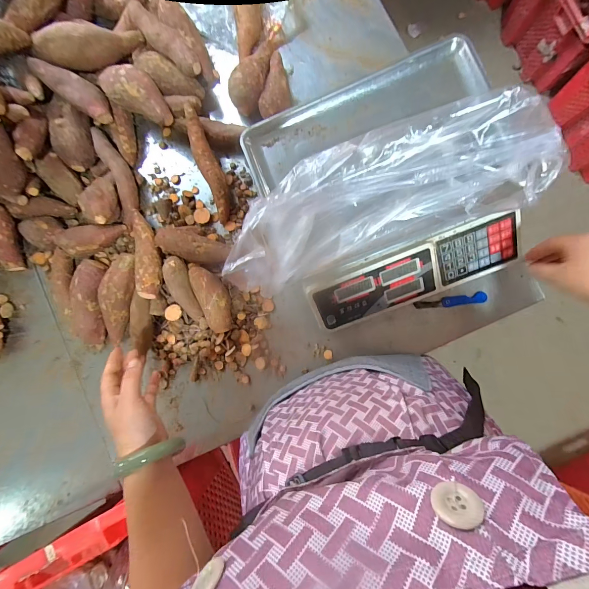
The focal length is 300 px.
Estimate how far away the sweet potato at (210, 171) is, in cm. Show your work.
Opposite edges: (184, 104), (229, 216)
True span across the line of sight ≈ 20.9 cm
Span in pixels = √((229 - 184)² + (216 - 104)²) = 121 px
Depth = focal length · true span / span in pixels = 300 · 20.9 / 121 = 51.8 cm
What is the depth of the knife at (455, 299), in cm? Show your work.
Opposite edges: (415, 308), (487, 296)
True span across the line of sight ≈ 12.1 cm
Span in pixels = √((487 - 415)² + (308 - 296)²) = 73 px
Depth = focal length · true span / span in pixels = 300 · 12.1 / 73 = 49.7 cm
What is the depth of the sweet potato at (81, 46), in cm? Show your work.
Opposite edges: (32, 34), (131, 53)
True span across the line of sight ≈ 16.6 cm
Span in pixels = √((131 - 32)² + (53 - 34)²) = 101 px
Depth = focal length · true span / span in pixels = 300 · 16.6 / 101 = 49.3 cm
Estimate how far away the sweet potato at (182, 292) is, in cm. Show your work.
Opposite edges: (171, 256), (195, 321)
True span across the line of sight ≈ 11.8 cm
Span in pixels = √((195 - 171)² + (321 - 256)²) = 69 px
Depth = focal length · true span / span in pixels = 300 · 11.8 / 69 = 51.3 cm
